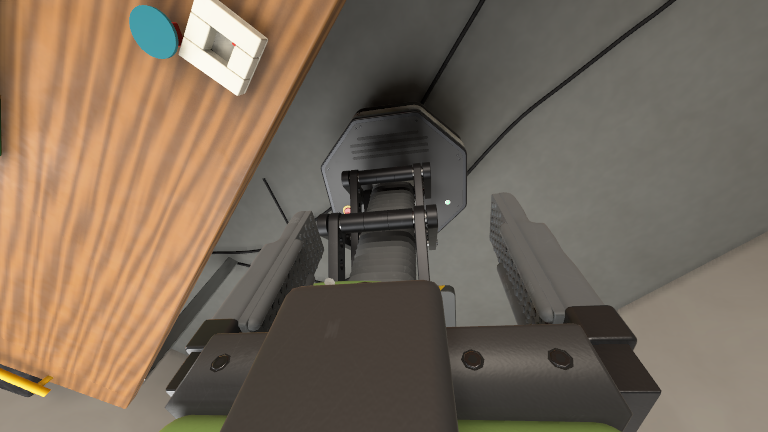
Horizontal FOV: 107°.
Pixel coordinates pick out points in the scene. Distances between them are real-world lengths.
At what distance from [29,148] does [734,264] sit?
7.945ft

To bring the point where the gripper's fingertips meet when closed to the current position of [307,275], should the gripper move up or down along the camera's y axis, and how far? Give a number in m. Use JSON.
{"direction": "down", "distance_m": 0.026}

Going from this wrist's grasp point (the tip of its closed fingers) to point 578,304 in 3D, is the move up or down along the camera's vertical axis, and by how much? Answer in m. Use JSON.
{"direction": "down", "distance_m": 0.021}

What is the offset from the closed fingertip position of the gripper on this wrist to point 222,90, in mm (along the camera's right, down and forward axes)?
(-260, -200, 286)

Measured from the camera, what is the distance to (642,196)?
1.25 m

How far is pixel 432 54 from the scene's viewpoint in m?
1.03

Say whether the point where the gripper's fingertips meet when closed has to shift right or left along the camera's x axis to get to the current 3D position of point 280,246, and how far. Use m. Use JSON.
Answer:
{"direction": "left", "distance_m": 0.056}

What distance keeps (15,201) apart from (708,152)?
6.998 feet

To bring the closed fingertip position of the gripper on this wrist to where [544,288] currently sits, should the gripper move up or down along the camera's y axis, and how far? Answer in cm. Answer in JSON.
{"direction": "down", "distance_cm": 1.8}

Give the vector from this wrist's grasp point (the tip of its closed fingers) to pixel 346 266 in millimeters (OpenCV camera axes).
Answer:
(-220, 279, 1444)

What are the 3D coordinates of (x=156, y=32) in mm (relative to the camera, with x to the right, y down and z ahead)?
(-300, -242, 377)

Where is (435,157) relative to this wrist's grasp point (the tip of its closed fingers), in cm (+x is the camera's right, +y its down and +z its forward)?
(16.8, -20.5, 82.3)

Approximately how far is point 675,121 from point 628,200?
342 mm

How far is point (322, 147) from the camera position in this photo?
1251 mm

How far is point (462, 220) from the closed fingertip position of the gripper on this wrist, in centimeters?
128.2

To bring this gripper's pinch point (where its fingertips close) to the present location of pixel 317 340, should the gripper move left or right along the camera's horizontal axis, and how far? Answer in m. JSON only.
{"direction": "left", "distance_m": 0.020}

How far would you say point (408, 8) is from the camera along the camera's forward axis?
3.184ft

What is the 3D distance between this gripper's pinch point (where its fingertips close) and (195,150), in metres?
0.50

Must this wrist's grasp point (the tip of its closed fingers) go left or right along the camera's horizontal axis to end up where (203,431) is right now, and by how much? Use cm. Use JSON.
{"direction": "left", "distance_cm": 4.6}

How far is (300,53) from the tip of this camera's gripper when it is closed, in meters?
0.37
